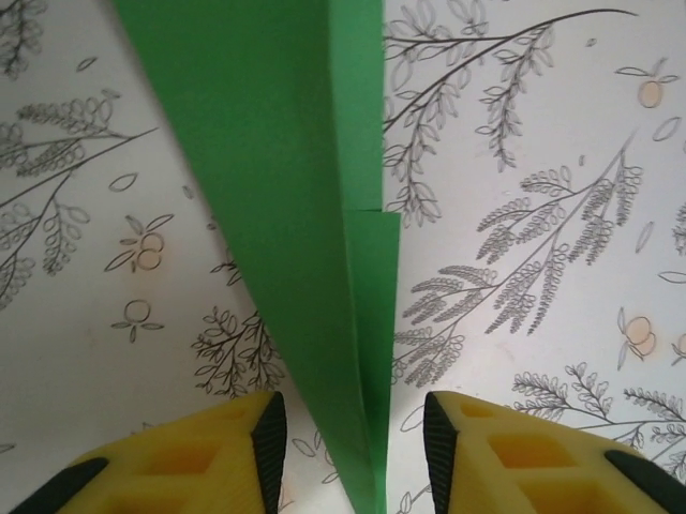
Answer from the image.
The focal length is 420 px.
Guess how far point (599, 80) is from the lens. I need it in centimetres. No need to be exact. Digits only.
12
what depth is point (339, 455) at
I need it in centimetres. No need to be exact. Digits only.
11
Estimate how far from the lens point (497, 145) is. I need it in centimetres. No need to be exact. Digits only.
12
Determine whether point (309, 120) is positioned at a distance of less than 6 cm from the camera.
no
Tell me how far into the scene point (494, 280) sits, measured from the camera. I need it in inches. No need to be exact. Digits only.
5
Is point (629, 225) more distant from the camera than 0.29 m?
no
